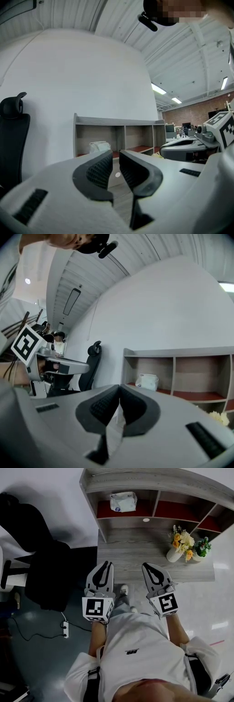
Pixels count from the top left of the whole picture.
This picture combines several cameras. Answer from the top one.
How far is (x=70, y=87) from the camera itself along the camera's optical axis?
1.471ft

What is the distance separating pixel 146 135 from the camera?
64.0 centimetres

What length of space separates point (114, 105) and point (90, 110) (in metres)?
0.207

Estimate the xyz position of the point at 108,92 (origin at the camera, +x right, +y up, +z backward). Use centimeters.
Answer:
(-7.5, 21.8, -59.1)

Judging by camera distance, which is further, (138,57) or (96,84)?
(138,57)

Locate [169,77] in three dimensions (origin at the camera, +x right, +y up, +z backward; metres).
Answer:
(1.865, 1.412, -1.887)

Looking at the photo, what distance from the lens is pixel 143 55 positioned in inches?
51.68

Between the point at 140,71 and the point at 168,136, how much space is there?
2.467m

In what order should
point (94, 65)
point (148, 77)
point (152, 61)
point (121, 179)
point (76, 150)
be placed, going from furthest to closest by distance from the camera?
point (152, 61) > point (148, 77) > point (94, 65) > point (121, 179) > point (76, 150)

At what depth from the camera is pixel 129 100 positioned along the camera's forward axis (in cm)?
68.2

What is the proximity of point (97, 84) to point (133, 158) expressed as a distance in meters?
0.617

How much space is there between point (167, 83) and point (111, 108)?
9.613 feet

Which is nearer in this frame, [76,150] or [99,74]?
[76,150]

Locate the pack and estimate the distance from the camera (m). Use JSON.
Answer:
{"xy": [99, 146], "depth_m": 0.383}

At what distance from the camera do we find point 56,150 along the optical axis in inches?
13.40

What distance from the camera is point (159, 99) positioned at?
11.289 feet

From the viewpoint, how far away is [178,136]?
1912mm

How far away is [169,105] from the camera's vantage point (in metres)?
4.005
